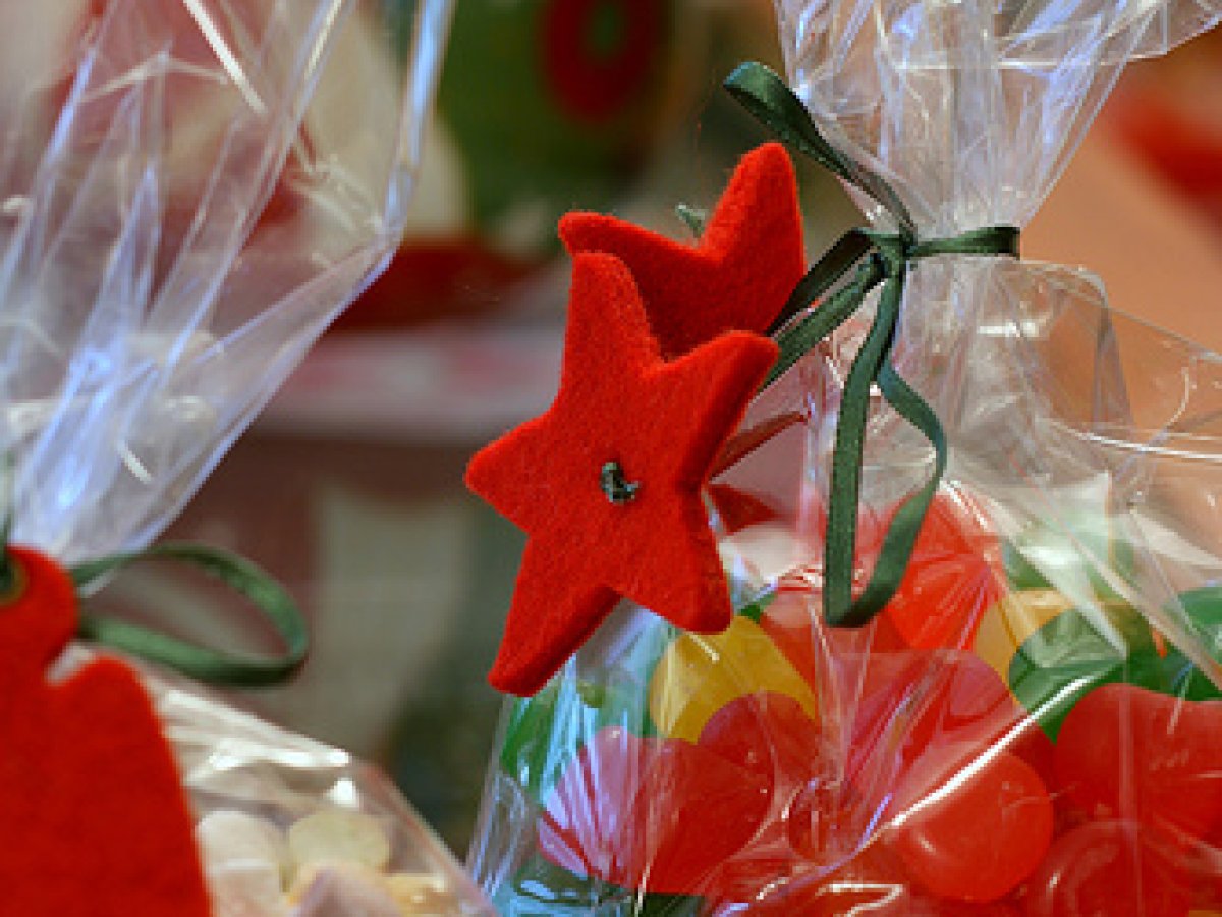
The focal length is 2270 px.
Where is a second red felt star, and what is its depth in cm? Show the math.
Position in the image: (613, 478)
Opposite edges: (533, 691), (631, 276)
Size in pixels = √((631 - 533)² + (691 - 276)²) = 426 px
Real size ≈ 5.0 cm
Depth = focal length × real size / size in pixels = 2270 × 5.0 / 426 = 26.6 cm
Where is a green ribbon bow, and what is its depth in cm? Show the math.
Position in the image: (873, 351)
Opposite edges: (780, 77), (887, 600)
Size in pixels = √((887 - 780)² + (600 - 77)²) = 534 px
Real size ≈ 6.7 cm
Depth = focal length × real size / size in pixels = 2270 × 6.7 / 534 = 28.5 cm
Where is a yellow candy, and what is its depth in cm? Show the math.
Position in the image: (720, 678)
Opposite edges: (649, 695), (788, 660)
Size in pixels = √((788 - 649)² + (695 - 660)²) = 143 px
Real size ≈ 1.8 cm
Depth = focal length × real size / size in pixels = 2270 × 1.8 / 143 = 28.6 cm
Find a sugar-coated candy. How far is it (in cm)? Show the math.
Position in the image: (338, 839)
Opposite edges: (288, 835), (389, 843)
Size in pixels = √((389 - 288)² + (843 - 835)²) = 101 px
Real size ≈ 1.1 cm
Depth = focal length × real size / size in pixels = 2270 × 1.1 / 101 = 24.7 cm
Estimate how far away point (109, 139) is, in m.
0.264
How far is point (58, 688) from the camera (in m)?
0.225
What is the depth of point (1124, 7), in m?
0.292
